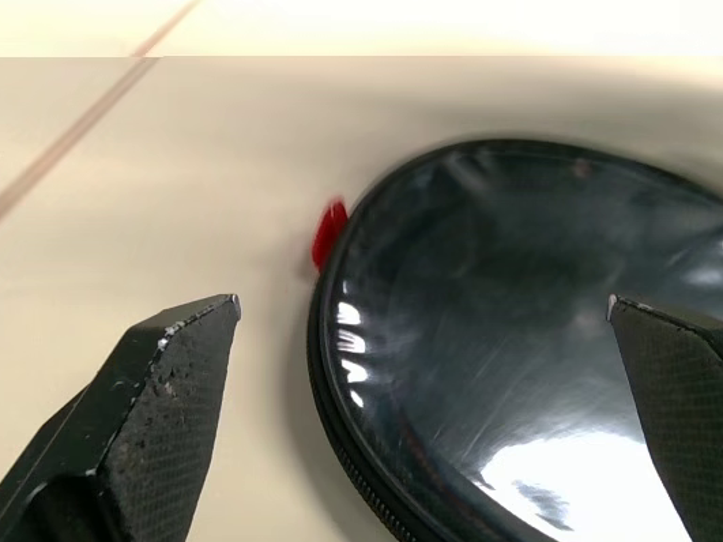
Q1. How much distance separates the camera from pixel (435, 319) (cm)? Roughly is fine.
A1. Maybe 16 cm.

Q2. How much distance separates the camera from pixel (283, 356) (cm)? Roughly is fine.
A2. Maybe 15 cm.

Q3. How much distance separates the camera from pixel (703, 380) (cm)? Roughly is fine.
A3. Maybe 7 cm.

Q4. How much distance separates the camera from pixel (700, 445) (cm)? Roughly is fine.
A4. Maybe 7 cm.

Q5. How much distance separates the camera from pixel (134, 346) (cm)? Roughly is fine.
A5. Maybe 7 cm.

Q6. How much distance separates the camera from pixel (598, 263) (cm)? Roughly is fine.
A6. Maybe 19 cm.

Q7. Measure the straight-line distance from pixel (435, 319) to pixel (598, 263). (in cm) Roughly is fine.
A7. 7 cm or so.

